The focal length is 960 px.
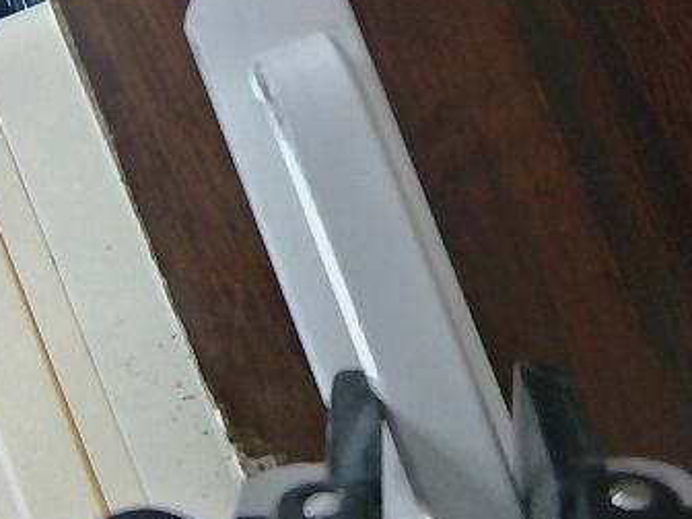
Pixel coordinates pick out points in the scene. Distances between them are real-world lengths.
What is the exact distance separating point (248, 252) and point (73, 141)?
0.435ft

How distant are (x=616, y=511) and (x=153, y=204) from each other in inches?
4.14

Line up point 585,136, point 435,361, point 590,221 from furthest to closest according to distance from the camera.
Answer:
point 585,136 → point 590,221 → point 435,361

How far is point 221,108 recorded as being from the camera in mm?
160

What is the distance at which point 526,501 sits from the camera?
0.146 meters

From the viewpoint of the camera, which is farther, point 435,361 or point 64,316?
point 64,316

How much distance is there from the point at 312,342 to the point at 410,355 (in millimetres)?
24

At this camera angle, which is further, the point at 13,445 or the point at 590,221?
the point at 13,445

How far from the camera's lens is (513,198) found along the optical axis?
7.29 inches

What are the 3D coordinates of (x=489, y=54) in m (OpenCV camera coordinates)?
(0.028, -0.040, 0.183)

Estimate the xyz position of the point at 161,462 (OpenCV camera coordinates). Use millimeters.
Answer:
(-54, 59, 293)

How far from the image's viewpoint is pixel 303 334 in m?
0.165

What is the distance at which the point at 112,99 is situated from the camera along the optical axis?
0.179 m

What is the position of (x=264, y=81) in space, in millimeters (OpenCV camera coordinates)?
(-13, -28, 148)

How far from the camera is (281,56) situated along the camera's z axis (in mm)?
148

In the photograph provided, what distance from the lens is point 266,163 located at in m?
0.160

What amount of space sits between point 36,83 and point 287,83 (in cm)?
17.1

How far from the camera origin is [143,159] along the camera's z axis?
0.180 m

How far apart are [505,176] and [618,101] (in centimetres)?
12.1

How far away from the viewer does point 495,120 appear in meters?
0.184

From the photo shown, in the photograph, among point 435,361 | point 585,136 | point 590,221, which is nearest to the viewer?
point 435,361

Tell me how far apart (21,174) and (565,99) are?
0.166 m
